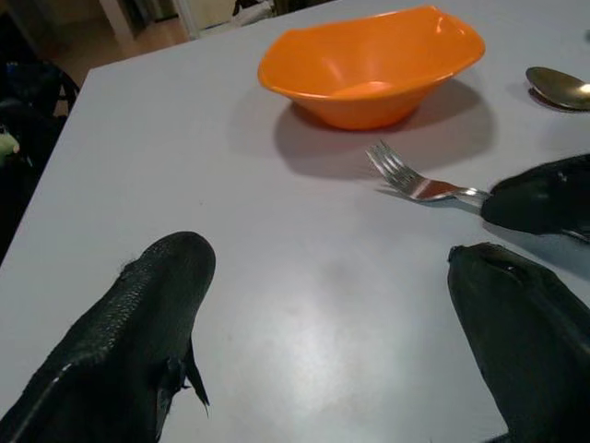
- How long is the bowl at [361, 73] please?
1) 3.1 inches
2) 6.5 inches
3) 1.5 inches
- 2)
- Can you tell how far the bowl at [361, 73] is from the camera?
1) 6.6 inches
2) 13.6 inches
- 2)
- Depth estimate for the silver fork at [418, 188], please.
1) 10.1 inches
2) 4.9 inches
- 1)
